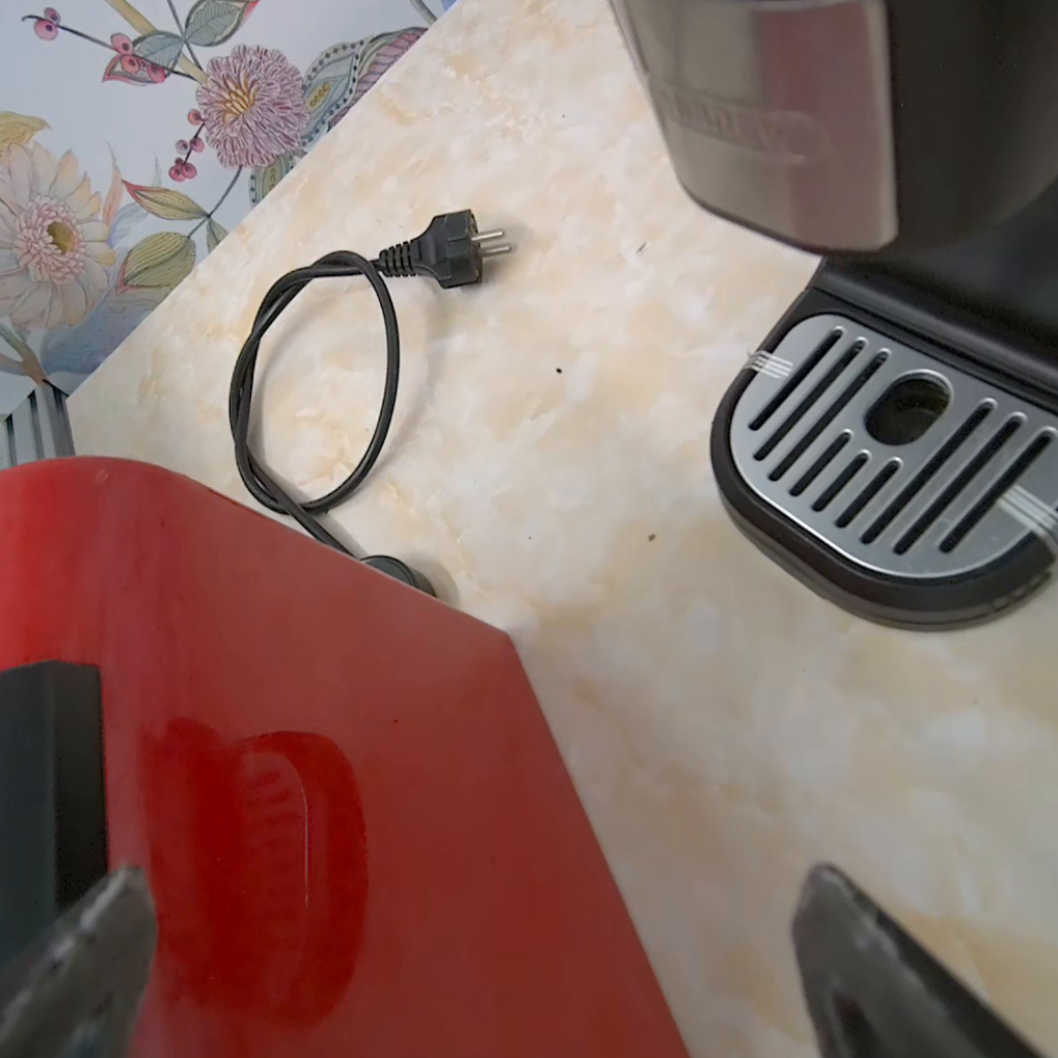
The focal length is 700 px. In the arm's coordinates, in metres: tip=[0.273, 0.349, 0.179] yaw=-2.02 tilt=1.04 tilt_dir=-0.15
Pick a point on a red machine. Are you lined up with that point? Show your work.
Red machine: pixel (402, 1001)
Where the gripper would land if lowered straight down: (708, 928)
Gap right in the image ≈ -0.039 m
Gap up in the image ≈ -0.013 m
Image right, in the arm's axes = (cos(yaw), sin(yaw)) = (cos(-2.02), sin(-2.02)) = (-0.434, -0.901)
Image up, in the arm's axes = (-sin(yaw), cos(yaw)) = (0.901, -0.434)
Move = gap right × image right + gap up × image up = -0.039 × (-0.434, -0.901) + (-0.013) × (0.901, -0.434) = (0.005, 0.041) m
Target = tip + move = (0.273, 0.349) + (0.005, 0.041) = (0.278, 0.390) m
Distance to move = √(0.005² + 0.041²) = 0.041 m
Lined up (within 0.02 m)? 0.041 ≥ 0.02, so no
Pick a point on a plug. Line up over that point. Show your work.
Plug: pixel (443, 256)
Where the gripper would land if lowered straight down: (708, 928)
Gap right in the image ≈ -0.089 m
Gap up in the image ≈ 0.298 m
Image right, in the arm's axes = (cos(yaw), sin(yaw)) = (cos(-2.02), sin(-2.02)) = (-0.434, -0.901)
Image up, in the arm's axes = (-sin(yaw), cos(yaw)) = (0.901, -0.434)
Move = gap right × image right + gap up × image up = -0.089 × (-0.434, -0.901) + 0.298 × (0.901, -0.434) = (0.307, -0.049) m
Target = tip + move = (0.273, 0.349) + (0.307, -0.049) = (0.580, 0.300) m
Distance to move = √(0.307² + (-0.049)²) = 0.311 m
Lined up already (within 0.02 m)? 0.311 ≥ 0.02, so no
